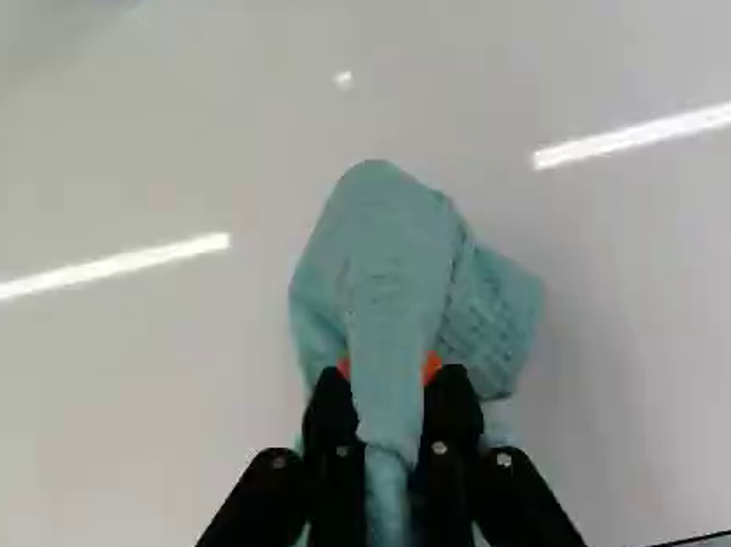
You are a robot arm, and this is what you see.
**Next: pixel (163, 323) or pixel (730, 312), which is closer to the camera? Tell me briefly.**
Looking at pixel (163, 323) and pixel (730, 312), what sits nearer the lens is pixel (730, 312).

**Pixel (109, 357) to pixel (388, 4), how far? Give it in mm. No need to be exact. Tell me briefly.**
Pixel (109, 357) and pixel (388, 4) sit about 334 mm from each other.

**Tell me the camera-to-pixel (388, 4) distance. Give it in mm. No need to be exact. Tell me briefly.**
Pixel (388, 4) is at a depth of 320 mm.

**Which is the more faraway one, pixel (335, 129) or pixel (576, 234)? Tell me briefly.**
Given pixel (335, 129) and pixel (576, 234), the farther one from the lens is pixel (335, 129).

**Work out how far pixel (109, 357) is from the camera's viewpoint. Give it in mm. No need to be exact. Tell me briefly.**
The camera is separated from pixel (109, 357) by 306 mm.

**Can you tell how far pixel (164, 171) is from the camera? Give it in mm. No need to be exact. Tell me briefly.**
The camera is separated from pixel (164, 171) by 331 mm.

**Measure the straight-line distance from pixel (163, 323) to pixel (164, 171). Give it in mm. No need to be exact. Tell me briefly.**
The distance of pixel (163, 323) from pixel (164, 171) is about 118 mm.

